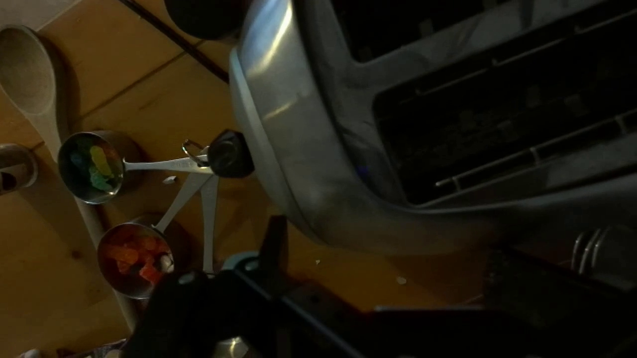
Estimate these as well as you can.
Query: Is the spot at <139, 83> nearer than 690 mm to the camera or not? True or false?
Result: True
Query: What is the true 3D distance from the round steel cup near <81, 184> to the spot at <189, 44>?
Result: 157 mm
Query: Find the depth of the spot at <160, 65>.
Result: 311 mm
